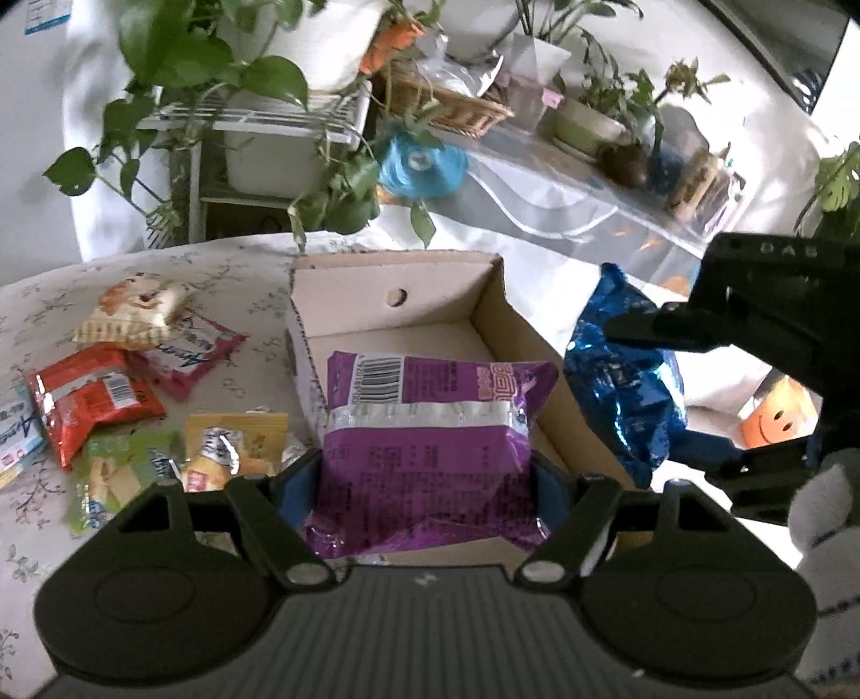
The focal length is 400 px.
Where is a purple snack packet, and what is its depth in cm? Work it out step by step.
Location: (425, 447)
Edge pixels: (324, 454), (527, 464)
Size in pixels = √((527 - 324)² + (464 - 454)²) = 203 px
Actual size ≈ 6.6 cm
Depth = focal length · actual size / size in pixels = 400 · 6.6 / 203 = 13.0 cm
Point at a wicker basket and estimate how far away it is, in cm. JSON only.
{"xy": [473, 117], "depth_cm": 46.2}
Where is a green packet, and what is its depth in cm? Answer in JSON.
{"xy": [114, 466], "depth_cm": 19.3}
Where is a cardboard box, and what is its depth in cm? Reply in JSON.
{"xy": [440, 304], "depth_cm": 36.4}
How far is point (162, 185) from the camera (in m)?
0.49
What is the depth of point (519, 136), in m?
0.61
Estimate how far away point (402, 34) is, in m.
0.37
